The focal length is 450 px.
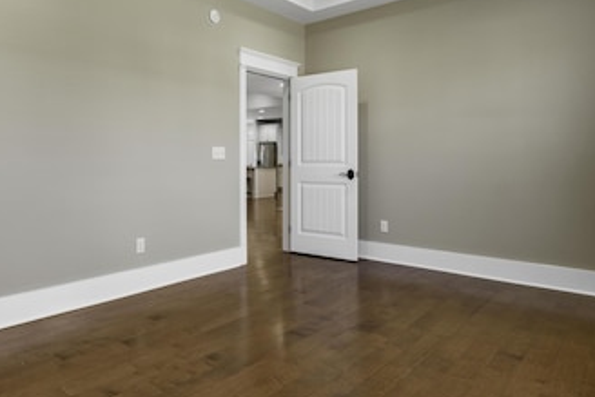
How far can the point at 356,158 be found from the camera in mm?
4707

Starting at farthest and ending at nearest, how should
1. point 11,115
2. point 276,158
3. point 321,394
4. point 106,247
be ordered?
1. point 276,158
2. point 106,247
3. point 11,115
4. point 321,394

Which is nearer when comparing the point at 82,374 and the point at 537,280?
the point at 82,374

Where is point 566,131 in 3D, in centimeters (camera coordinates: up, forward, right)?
(58, 391, 214)

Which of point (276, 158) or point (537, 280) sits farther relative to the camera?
point (276, 158)

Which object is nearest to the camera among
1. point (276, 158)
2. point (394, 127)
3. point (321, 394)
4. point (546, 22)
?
point (321, 394)

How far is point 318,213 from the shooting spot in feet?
16.3

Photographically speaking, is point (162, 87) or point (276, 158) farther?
point (276, 158)

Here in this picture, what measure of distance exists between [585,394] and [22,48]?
142 inches

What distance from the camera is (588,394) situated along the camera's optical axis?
90.6 inches

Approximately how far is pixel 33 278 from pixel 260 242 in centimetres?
328

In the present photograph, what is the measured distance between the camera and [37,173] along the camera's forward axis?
2785 millimetres

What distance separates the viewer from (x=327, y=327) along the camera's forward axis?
296 cm

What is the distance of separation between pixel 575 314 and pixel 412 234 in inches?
61.1

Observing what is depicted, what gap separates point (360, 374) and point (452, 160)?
2.70 m

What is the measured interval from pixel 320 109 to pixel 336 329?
2.63 m

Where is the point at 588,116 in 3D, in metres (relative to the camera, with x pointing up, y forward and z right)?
(0.68, 3.83, 2.26)

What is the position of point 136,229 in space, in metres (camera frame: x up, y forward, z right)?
(-0.23, 3.47, -1.31)

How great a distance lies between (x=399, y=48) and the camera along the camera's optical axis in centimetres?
466

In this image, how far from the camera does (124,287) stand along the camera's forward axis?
3.38 metres

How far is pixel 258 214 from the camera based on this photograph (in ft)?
27.8

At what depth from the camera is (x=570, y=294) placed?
391 cm

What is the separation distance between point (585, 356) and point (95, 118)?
3369mm
